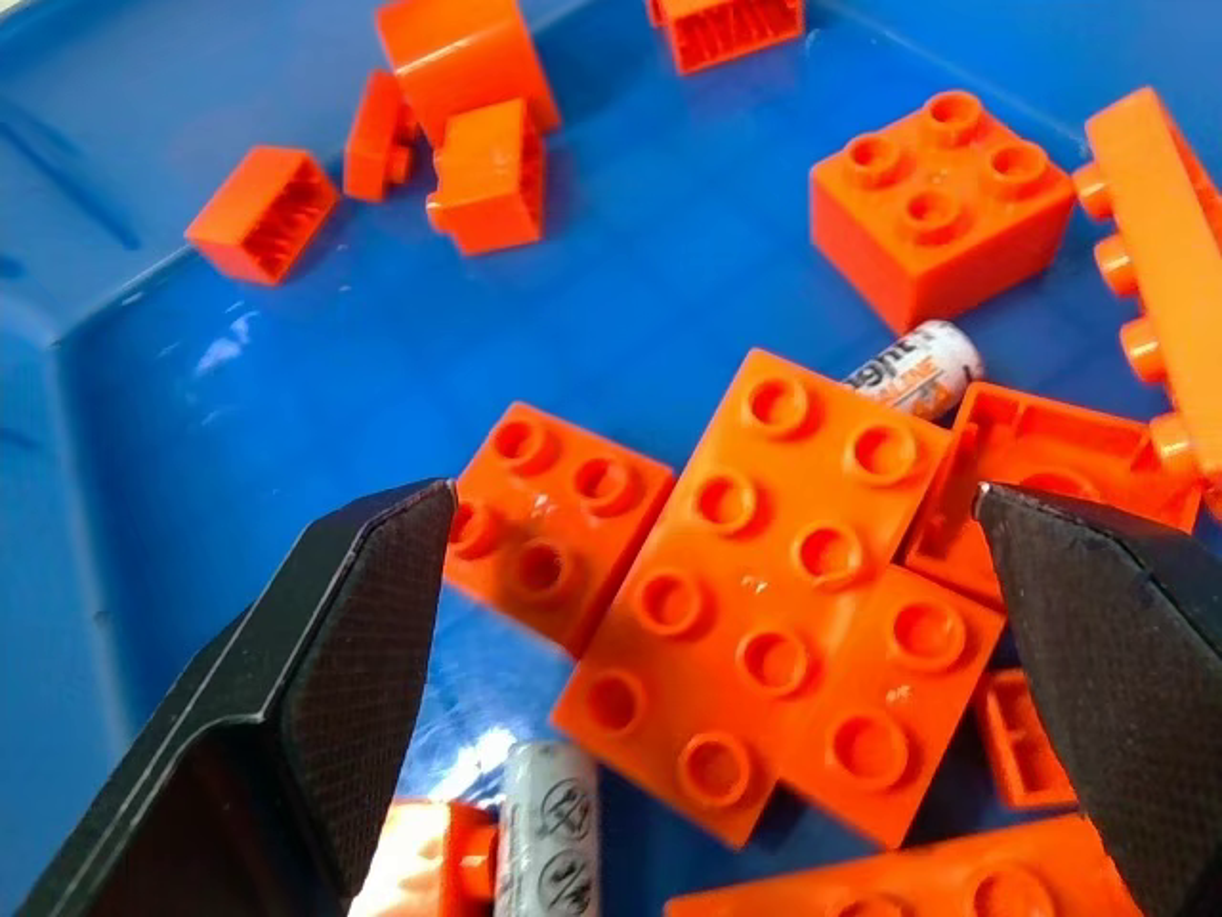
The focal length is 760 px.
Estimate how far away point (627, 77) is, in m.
0.190
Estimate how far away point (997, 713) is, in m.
0.094
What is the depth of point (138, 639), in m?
0.135
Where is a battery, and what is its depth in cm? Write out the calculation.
Position in the image: (923, 373)
Opposite edges: (893, 342), (944, 412)
Size in pixels = sqrt((944 - 893)^2 + (412 - 342)^2) = 87 px
Physical size: about 1.4 cm
Distance from the camera = focal length * physical size / size in pixels = 760 * 1.4 / 87 = 12.2 cm
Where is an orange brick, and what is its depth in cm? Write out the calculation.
Position in the image: (940, 209)
Opposite edges: (895, 124), (987, 298)
Size in pixels = sqrt((987 - 895)^2 + (298 - 124)^2) = 197 px
Physical size: about 3.5 cm
Distance from the camera = focal length * physical size / size in pixels = 760 * 3.5 / 197 = 13.5 cm
